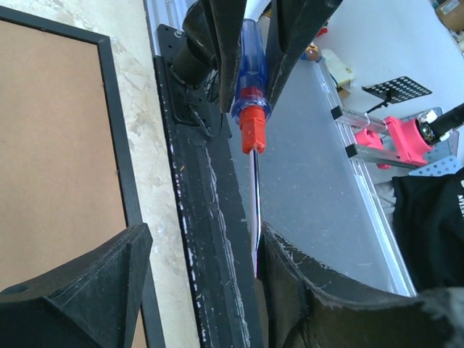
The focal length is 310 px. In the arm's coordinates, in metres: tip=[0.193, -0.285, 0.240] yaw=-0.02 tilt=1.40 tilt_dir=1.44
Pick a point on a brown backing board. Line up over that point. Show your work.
Brown backing board: at (14, 201)
Going straight down, the gripper lands at: (85, 295)
Gap right in the picture ≈ -0.085 m
Gap up in the picture ≈ 0.076 m
Picture right, in the arm's axes = (cos(yaw), sin(yaw)) = (cos(-0.02), sin(-0.02)) = (1.000, -0.020)
Picture up, in the arm's axes = (-sin(yaw), cos(yaw)) = (0.020, 1.000)
Move = gap right · picture right + gap up · picture up = -0.085 · (1.000, -0.020) + 0.076 · (0.020, 1.000) = (-0.083, 0.078) m
Goal = tip + move = (0.193, -0.285) + (-0.083, 0.078) = (0.110, -0.207) m
Distance to move = √((-0.083)² + 0.078²) = 0.114 m
Lined up before the move (within 0.02 m)? 0.114 ≥ 0.02, so no
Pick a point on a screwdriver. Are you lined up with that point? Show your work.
Screwdriver: at (251, 110)
Going straight down, the gripper lands at: (85, 295)
Gap right in the picture ≈ 0.008 m
Gap up in the picture ≈ 0.055 m
Picture right, in the arm's axes = (cos(yaw), sin(yaw)) = (cos(-0.02), sin(-0.02)) = (1.000, -0.020)
Picture up, in the arm's axes = (-sin(yaw), cos(yaw)) = (0.020, 1.000)
Move = gap right · picture right + gap up · picture up = 0.008 · (1.000, -0.020) + 0.055 · (0.020, 1.000) = (0.009, 0.055) m
Goal = tip + move = (0.193, -0.285) + (0.009, 0.055) = (0.202, -0.230) m
Distance to move = √(0.009² + 0.055²) = 0.056 m
Lined up (within 0.02 m)? 0.056 ≥ 0.02, so no
